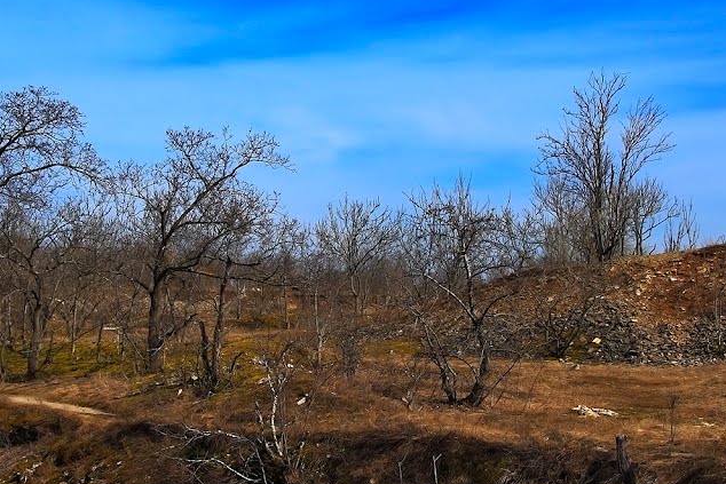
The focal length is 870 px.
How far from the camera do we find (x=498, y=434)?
42.9 feet

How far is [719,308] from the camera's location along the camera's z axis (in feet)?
82.9

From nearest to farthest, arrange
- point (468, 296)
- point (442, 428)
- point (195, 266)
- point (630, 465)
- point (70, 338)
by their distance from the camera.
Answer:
1. point (630, 465)
2. point (442, 428)
3. point (468, 296)
4. point (195, 266)
5. point (70, 338)

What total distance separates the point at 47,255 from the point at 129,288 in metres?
6.86

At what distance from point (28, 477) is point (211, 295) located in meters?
20.1

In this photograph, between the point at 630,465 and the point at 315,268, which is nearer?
the point at 630,465

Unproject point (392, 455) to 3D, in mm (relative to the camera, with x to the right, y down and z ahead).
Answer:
(422, 3108, 12502)

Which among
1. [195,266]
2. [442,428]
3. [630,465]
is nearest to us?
[630,465]

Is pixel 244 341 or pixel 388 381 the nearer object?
pixel 388 381

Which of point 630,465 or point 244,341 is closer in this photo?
point 630,465

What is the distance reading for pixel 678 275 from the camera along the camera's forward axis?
27.8 meters

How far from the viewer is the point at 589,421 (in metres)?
14.4

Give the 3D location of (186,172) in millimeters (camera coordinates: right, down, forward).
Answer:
(-4210, -1656, 20586)

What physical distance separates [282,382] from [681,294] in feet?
55.7

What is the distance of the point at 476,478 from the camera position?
38.8ft

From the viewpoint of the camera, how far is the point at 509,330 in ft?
85.7

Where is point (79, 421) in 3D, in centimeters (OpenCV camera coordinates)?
(-534, 339, 1616)

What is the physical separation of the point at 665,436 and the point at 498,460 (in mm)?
2882

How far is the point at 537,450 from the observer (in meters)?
12.0

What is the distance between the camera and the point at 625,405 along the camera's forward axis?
635 inches

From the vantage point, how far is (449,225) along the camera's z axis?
669 inches

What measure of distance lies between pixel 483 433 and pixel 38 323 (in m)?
15.1

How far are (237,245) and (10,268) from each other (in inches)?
235
